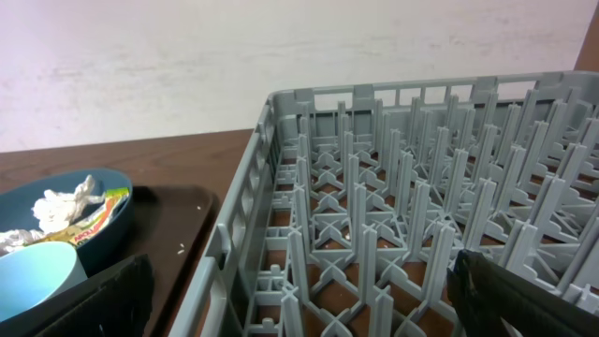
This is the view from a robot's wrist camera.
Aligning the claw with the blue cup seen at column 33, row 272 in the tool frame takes 207 millimeters left and 102 millimeters down.
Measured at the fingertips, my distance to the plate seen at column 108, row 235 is 294 millimeters.
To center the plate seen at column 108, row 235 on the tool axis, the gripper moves 196 millimeters left and 123 millimeters down.
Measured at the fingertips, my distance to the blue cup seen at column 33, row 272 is 255 millimeters.
